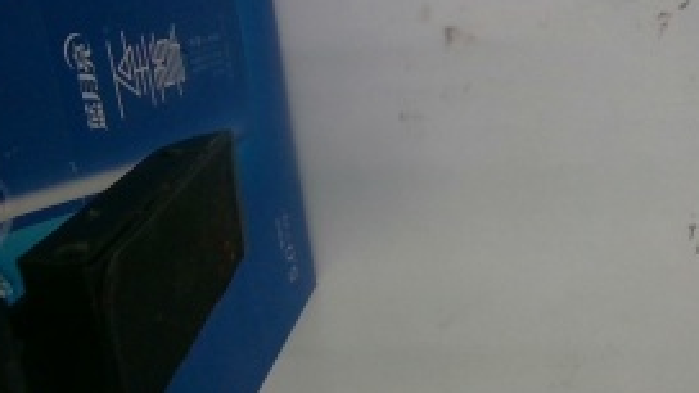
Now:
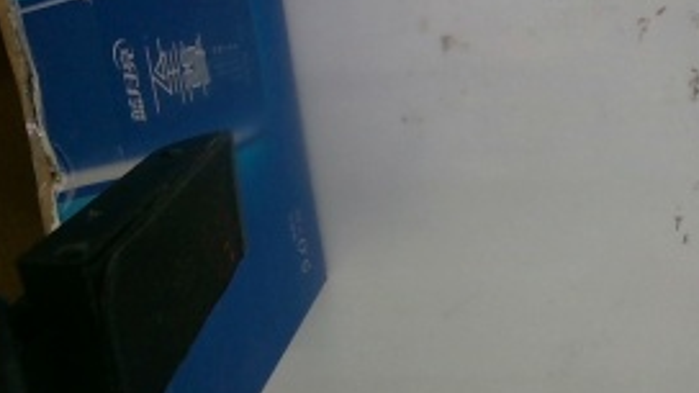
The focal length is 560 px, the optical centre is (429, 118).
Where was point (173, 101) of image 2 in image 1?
[141, 104]
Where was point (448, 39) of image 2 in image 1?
[452, 31]
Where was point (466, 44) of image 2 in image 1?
[471, 37]
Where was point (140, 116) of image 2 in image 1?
[99, 124]
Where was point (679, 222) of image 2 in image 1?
[693, 230]
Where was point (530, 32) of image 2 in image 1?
[541, 24]
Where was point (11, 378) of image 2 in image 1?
on the gripper
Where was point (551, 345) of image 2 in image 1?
[552, 356]
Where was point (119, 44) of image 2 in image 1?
[72, 40]
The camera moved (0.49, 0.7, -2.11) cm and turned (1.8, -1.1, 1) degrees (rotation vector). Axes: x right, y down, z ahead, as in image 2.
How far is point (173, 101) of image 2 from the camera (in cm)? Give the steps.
In image 1: (141, 104)
Lens distortion: small
Without the rotation = (141, 104) rotated by (-1.8, 1.1, -1) degrees = (154, 127)
Disparity in y = 127 − 101 = 26 px
Pixels from centre = 127 − 118 = 9 px
Depth = (focal length × move down − pixels from centre × move ahead) / disparity = (560 × 0.7 − 9 × (-2.11)) / 26 = (392 − (-18.99)) / 26 = 410.99 / 26 = 15.8 cm
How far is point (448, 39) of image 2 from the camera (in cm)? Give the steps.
In image 1: (452, 31)
Lens distortion: small
Without the rotation = (452, 31) rotated by (-1.8, 1.1, -1) degrees = (461, 48)
Disparity in x = 461 − 448 = 13 px
Pixels from centre = 461 − 429 = 32 px
Depth = (focal length × move right − pixels from centre × move ahead) / disparity = (560 × 0.49 − 32 × (-2.11)) / 13 = (274.4 − (-67.52)) / 13 = 341.92 / 13 = 26.3 cm
